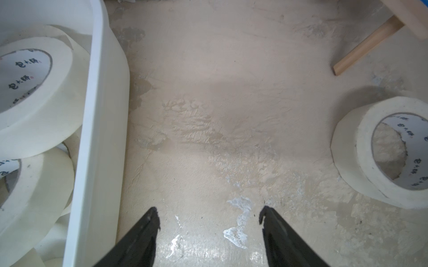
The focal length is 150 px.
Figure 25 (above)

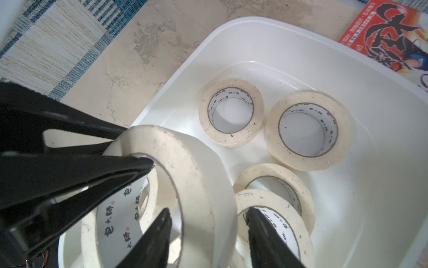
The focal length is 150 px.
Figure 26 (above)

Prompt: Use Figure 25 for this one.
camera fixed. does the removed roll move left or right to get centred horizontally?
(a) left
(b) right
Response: b

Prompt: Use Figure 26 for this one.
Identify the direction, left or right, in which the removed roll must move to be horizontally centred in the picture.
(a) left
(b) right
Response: a

